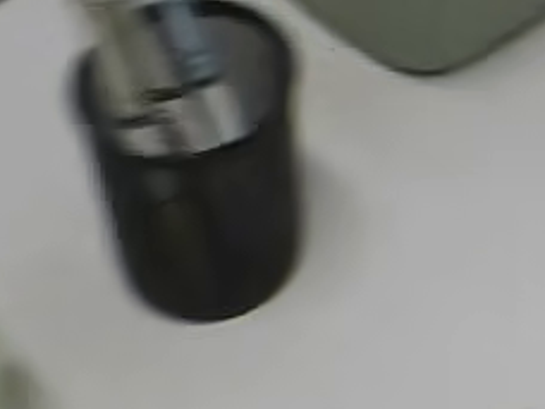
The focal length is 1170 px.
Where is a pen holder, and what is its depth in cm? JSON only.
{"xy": [206, 221], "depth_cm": 42.9}
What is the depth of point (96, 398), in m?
0.457
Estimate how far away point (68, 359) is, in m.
0.467
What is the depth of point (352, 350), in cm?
46.9
